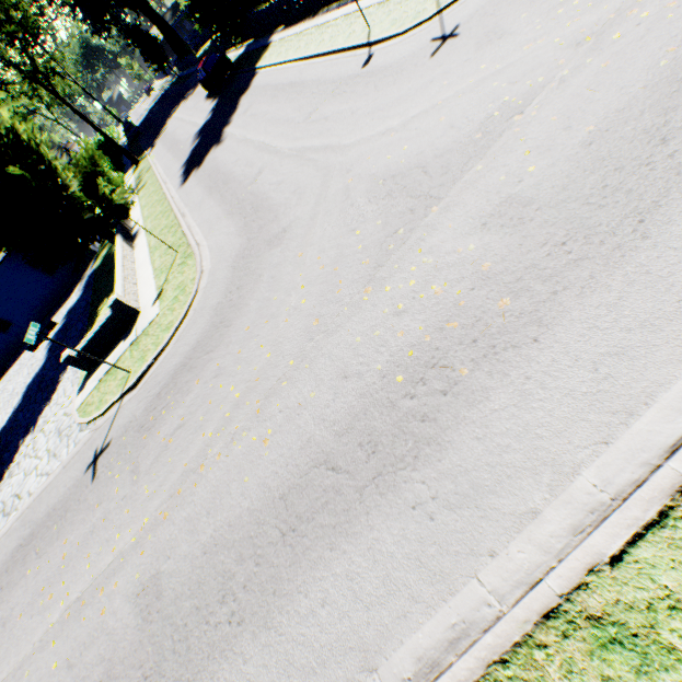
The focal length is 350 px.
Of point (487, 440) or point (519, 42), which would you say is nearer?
point (487, 440)

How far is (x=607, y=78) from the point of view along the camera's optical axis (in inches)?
200

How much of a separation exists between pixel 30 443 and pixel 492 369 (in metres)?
16.0

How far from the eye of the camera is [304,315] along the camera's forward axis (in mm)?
6641

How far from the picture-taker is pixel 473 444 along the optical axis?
3784mm

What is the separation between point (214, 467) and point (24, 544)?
727 centimetres

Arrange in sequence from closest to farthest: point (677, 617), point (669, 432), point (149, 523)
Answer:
point (677, 617) → point (669, 432) → point (149, 523)

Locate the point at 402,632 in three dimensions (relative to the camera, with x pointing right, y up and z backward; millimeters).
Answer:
(592, -2811, -3363)

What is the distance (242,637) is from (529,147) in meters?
7.83

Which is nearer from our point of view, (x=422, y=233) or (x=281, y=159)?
(x=422, y=233)

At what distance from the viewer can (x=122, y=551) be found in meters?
6.53

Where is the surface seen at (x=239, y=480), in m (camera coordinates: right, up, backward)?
(-1.63, -2.23, -5.61)

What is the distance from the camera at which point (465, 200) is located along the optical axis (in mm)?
5589

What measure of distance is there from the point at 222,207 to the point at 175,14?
317ft

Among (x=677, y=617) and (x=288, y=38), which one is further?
(x=288, y=38)

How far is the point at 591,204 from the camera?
169 inches

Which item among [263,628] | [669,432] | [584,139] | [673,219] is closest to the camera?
[669,432]

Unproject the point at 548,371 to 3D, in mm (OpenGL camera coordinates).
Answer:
(2201, -325, -3686)

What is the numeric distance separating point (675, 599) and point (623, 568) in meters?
0.30

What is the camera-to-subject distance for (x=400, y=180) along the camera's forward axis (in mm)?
6920

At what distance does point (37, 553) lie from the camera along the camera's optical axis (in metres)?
8.42

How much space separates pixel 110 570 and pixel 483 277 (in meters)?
8.19

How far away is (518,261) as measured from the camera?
4518 millimetres
